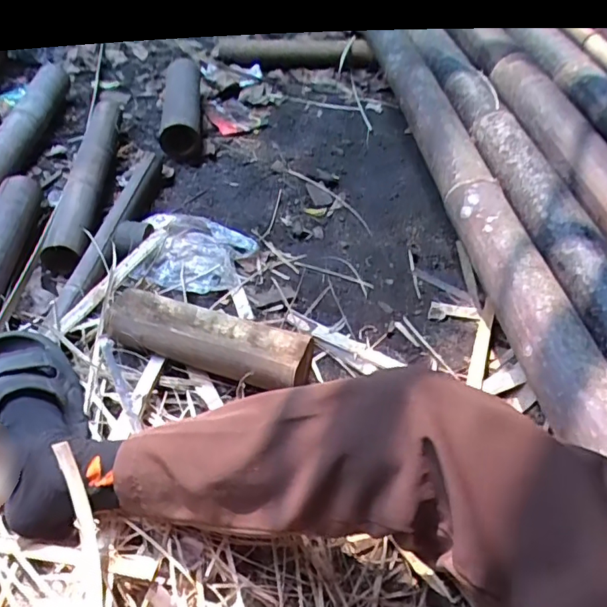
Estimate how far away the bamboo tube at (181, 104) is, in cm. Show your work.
Edges: (179, 58), (181, 162)
True size ≈ 24.6 cm
Size in pixels = √((181 - 179)² + (162 - 58)²) = 104 px
Focal length ≈ 530 px
Depth = focal length · true size / size in pixels = 530 · 24.6 / 104 = 125.4 cm
